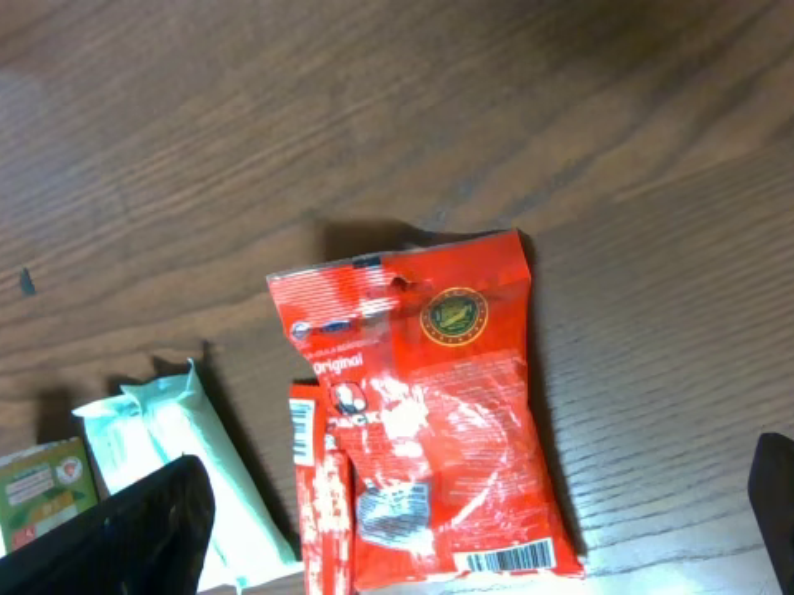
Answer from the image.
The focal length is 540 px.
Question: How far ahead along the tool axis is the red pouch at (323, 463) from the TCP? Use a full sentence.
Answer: Moving straight along its axis, the tool tip reaches the level of the red pouch at (323, 463) after 13.8 centimetres.

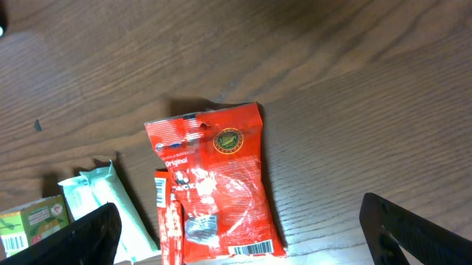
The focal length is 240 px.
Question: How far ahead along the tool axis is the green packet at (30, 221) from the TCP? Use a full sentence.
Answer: Moving straight along its axis, the tool tip reaches the level of the green packet at (30, 221) after 13.1 centimetres.

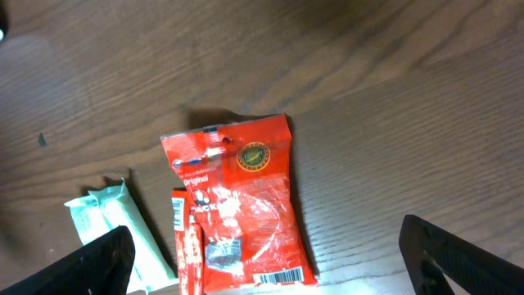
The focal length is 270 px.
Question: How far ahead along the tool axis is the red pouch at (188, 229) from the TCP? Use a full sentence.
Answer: Moving straight along its axis, the tool tip reaches the level of the red pouch at (188, 229) after 13.8 centimetres.

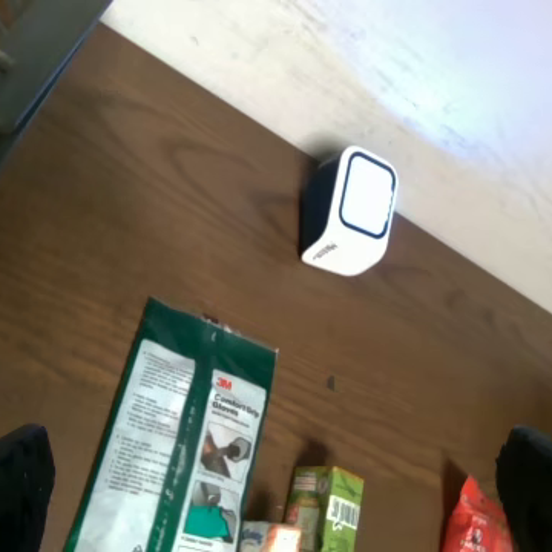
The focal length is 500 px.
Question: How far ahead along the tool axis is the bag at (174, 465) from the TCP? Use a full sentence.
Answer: Moving straight along its axis, the tool tip reaches the level of the bag at (174, 465) after 21.6 centimetres.

